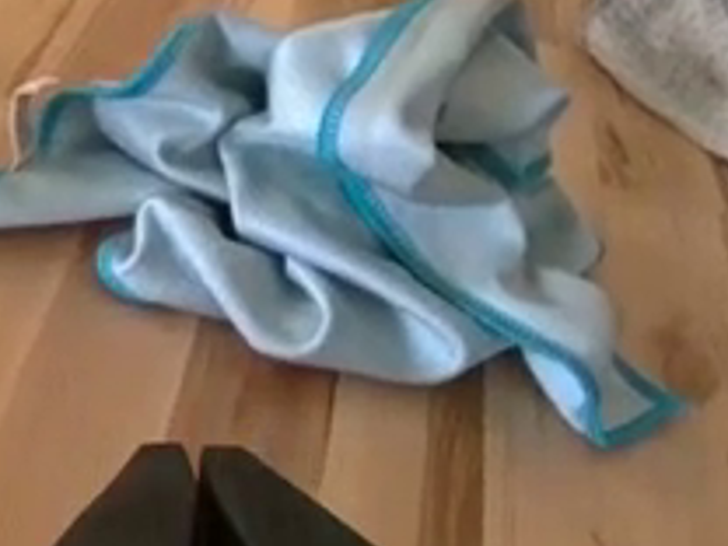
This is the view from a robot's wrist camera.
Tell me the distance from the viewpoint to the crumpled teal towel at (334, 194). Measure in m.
0.350m or so.
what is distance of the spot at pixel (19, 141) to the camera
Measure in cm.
Looks like 35.5cm.
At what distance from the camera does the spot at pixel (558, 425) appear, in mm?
That's 355mm.
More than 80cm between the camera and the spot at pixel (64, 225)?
nope
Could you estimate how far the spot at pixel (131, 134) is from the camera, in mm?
The camera is 352mm from the spot at pixel (131, 134).
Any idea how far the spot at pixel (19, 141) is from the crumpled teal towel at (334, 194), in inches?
approx 4.0in
